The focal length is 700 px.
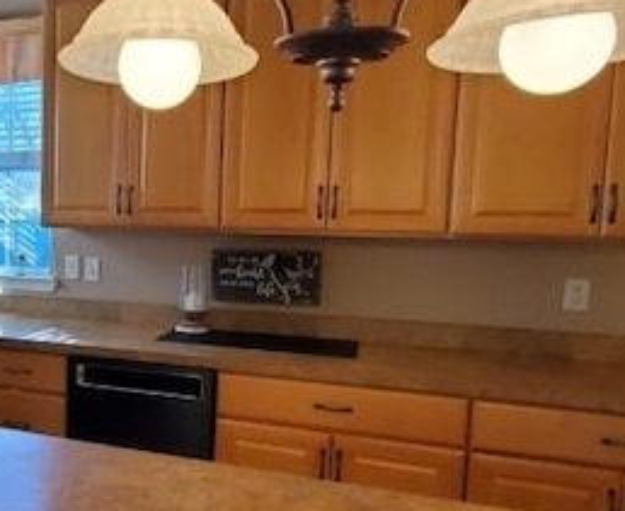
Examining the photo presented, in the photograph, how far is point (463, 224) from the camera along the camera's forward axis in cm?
265

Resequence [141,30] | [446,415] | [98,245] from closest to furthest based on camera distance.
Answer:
[141,30]
[446,415]
[98,245]

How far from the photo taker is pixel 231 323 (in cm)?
312

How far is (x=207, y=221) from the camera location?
9.27ft

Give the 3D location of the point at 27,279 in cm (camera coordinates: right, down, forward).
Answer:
(-145, 12, 333)

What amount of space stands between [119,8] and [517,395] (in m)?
1.79

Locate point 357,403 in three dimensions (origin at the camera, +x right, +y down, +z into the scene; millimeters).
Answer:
(130, 511, 2463)

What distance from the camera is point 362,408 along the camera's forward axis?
246cm

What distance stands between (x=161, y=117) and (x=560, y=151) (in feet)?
4.85

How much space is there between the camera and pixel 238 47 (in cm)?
125

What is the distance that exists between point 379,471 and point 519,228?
0.97m

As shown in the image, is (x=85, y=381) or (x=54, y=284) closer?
(x=85, y=381)

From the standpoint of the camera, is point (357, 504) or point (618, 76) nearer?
point (357, 504)

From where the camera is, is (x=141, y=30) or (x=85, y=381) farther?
(x=85, y=381)

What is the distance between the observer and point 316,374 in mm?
2470

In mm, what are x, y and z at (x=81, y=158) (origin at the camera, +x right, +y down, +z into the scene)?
(-1022, -423, 2934)

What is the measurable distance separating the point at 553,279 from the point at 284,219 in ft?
3.42

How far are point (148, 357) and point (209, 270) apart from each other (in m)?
0.68

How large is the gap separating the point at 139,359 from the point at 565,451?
1.45 meters

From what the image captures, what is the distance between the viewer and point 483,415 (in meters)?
2.39

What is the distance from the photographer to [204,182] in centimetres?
283

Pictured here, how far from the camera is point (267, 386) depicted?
2.51 meters

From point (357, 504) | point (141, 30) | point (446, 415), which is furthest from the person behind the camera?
point (446, 415)
